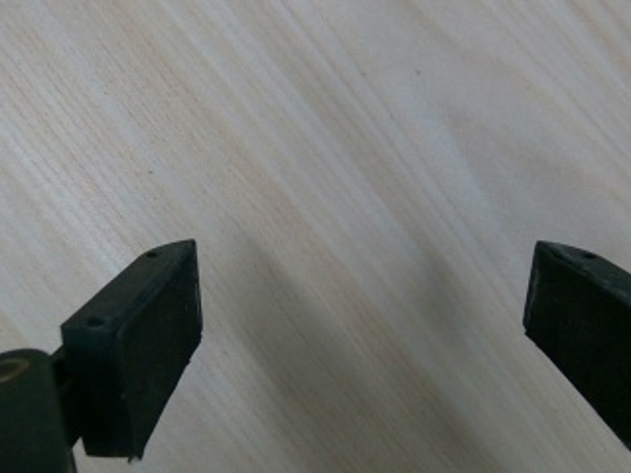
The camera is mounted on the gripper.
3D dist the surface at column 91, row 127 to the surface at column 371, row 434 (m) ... 0.12
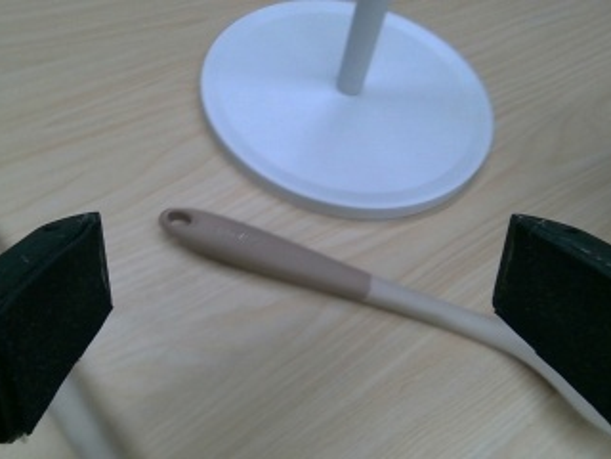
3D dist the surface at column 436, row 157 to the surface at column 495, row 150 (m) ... 0.06
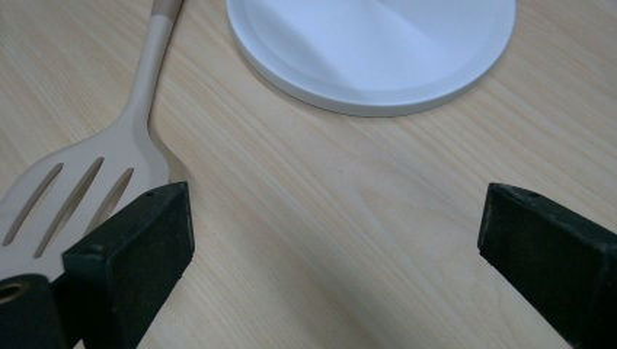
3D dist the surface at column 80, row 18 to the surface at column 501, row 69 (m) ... 0.30
